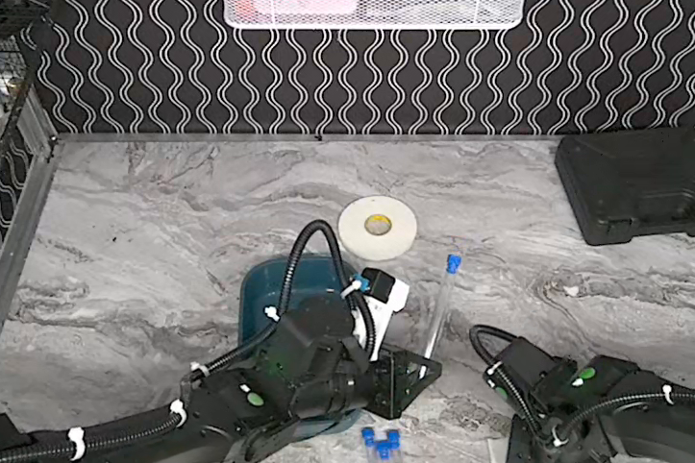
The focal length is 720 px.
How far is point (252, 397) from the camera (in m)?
0.64
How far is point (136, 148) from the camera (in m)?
1.23
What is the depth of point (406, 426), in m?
0.91
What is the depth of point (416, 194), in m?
1.16
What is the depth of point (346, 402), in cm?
71.1
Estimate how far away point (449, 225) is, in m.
1.11
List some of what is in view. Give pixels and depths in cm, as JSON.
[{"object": "white tape roll", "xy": [378, 228], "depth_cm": 110.9}, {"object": "black plastic case", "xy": [625, 183], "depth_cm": 109.8}]
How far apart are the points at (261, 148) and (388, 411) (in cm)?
62.5
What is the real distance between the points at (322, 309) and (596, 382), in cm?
25.6
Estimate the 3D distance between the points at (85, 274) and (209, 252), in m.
0.18
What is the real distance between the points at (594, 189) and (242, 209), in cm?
54.9
